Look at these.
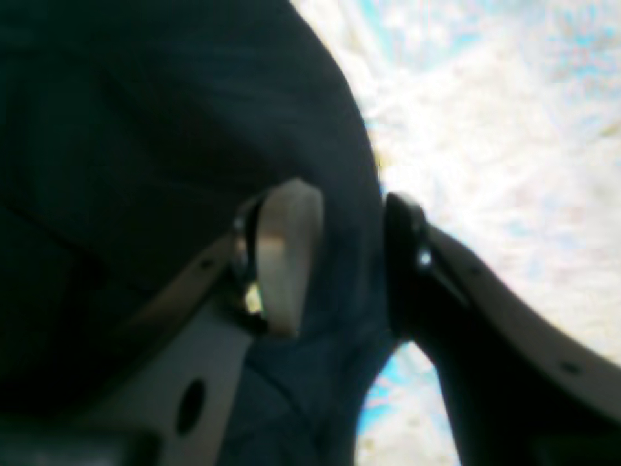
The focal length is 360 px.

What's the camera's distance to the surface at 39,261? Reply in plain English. Somewhere near 21.3 cm.
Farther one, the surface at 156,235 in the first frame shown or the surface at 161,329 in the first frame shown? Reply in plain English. The surface at 156,235 in the first frame shown, I'd say.
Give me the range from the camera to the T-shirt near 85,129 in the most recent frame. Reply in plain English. The camera is 21.1 cm from the T-shirt near 85,129 in the most recent frame.
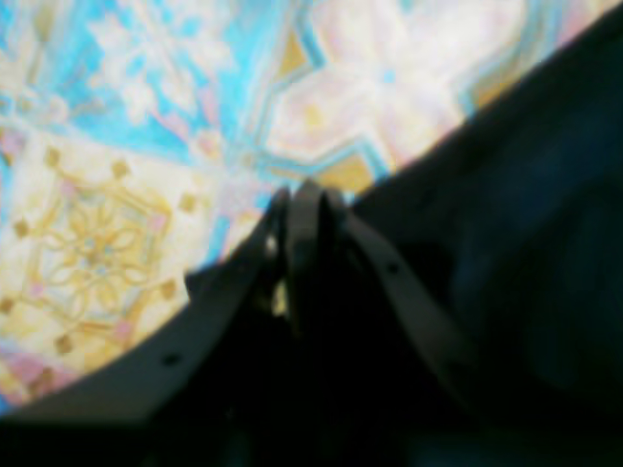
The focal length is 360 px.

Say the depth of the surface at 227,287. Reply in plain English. Its depth is about 7.6 cm.
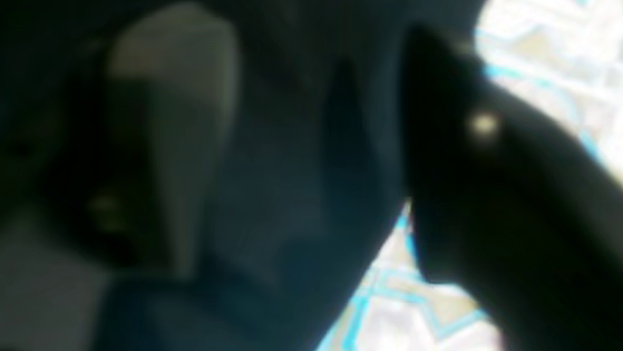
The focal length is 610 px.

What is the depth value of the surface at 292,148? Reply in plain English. Around 19.3 cm.
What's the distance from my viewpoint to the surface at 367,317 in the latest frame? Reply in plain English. Somewhere near 22.2 cm.
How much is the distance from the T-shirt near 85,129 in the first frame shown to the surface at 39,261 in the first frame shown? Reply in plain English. 8.0 cm or so.
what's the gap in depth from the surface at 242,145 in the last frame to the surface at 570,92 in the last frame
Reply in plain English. The surface at 570,92 in the last frame is farther by 5.1 cm.
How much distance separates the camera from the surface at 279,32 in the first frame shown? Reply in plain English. It's roughly 21.4 cm from the lens.
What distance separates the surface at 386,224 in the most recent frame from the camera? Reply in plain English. Maybe 20.2 cm.
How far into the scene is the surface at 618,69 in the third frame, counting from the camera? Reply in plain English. Roughly 24.3 cm.
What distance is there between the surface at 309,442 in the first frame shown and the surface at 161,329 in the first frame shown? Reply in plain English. It's about 20.4 cm.
